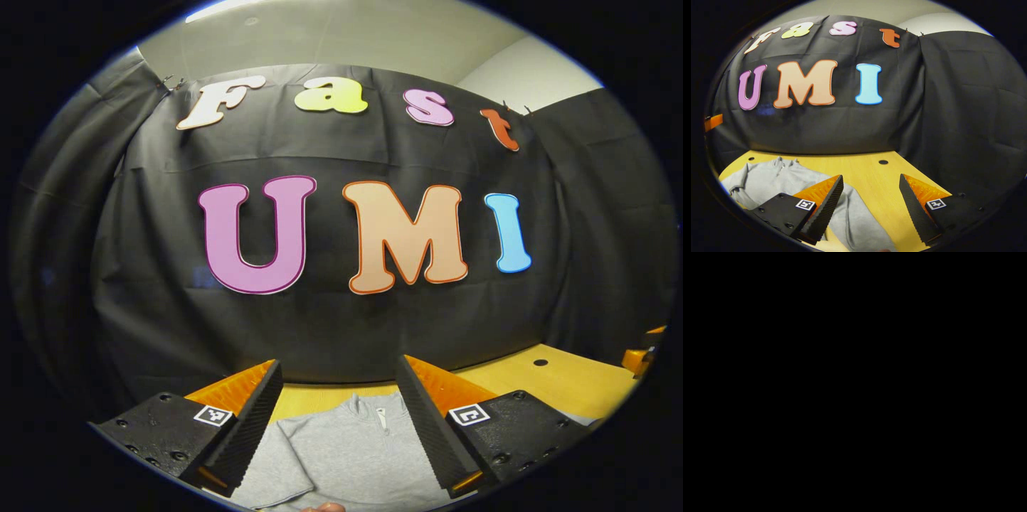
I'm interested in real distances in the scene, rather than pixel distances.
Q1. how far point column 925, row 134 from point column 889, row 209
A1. ~0.676m

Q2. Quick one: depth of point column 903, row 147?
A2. Point column 903, row 147 sits about 0.728m away.

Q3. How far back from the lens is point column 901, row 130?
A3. Around 0.712m.

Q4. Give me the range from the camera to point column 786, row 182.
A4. Around 0.324m.

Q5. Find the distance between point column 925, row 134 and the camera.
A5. Close to 0.727m.

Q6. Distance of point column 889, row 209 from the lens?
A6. Around 0.238m.

